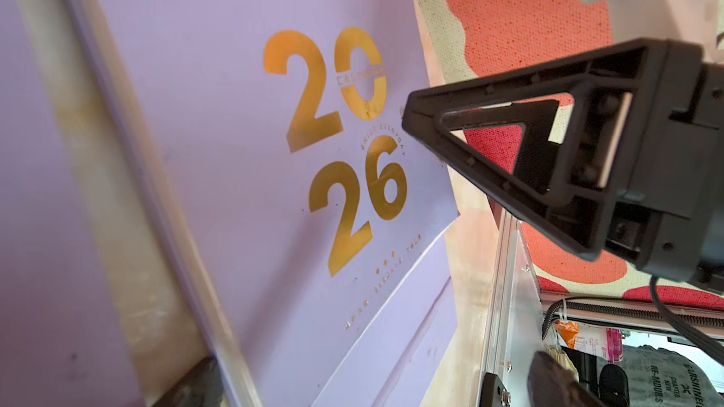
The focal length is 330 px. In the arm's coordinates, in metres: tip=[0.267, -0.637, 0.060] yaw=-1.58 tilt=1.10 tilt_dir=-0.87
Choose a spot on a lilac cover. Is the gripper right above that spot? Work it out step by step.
Lilac cover: pixel (20, 392)
Spot straight below the gripper: (285, 346)
Error right in the image ≈ -0.065 m
Error up in the image ≈ 0.006 m (as if seen from straight overhead; perspective puts the point's pixel below the landing spot)
Image right, in the arm's axes = (cos(yaw), sin(yaw)) = (cos(-1.58), sin(-1.58)) = (-0.009, -1.000)
Image up, in the arm's axes = (-sin(yaw), cos(yaw)) = (1.000, -0.009)
Move = error right × image right + error up × image up = -0.065 × (-0.009, -1.000) + 0.006 × (1.000, -0.009) = (0.007, 0.065) m
Target = tip + move = (0.267, -0.637) + (0.007, 0.065) = (0.274, -0.572) m
Distance to move = √(0.007² + 0.065²) = 0.065 m
Lined up (within 0.02 m)? 0.065 ≥ 0.02, so no
